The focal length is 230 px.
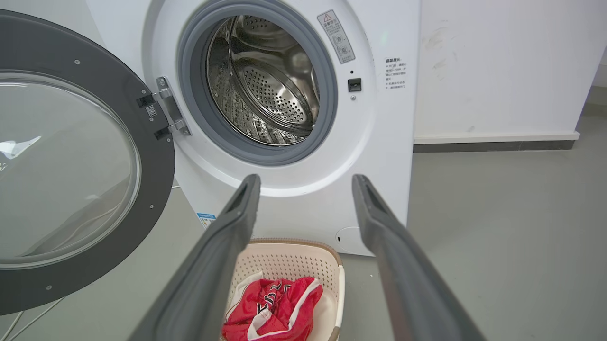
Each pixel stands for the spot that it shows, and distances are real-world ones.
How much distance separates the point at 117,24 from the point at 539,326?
105.3 centimetres

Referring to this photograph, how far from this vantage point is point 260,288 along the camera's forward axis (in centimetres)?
56.5

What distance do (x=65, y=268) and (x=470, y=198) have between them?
105.7cm

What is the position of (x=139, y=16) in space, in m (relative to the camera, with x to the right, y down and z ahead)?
(-0.304, -0.290, 0.428)

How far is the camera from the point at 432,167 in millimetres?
949

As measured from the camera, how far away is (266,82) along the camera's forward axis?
0.838 metres

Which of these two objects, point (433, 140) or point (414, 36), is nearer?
point (414, 36)

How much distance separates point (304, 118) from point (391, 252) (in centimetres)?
81.9

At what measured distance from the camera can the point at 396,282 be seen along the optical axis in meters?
0.069

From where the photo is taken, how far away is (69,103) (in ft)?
1.225

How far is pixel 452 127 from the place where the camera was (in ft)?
3.114

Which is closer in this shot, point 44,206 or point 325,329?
point 44,206

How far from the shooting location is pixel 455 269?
589 mm

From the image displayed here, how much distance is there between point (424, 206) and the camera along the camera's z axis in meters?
0.787

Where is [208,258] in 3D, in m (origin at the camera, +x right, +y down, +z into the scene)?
(-0.028, 0.027, 0.071)

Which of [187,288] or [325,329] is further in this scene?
[325,329]

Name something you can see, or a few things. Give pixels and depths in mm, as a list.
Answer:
- door (71, 166): 390 mm

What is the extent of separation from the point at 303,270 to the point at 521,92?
98.1cm
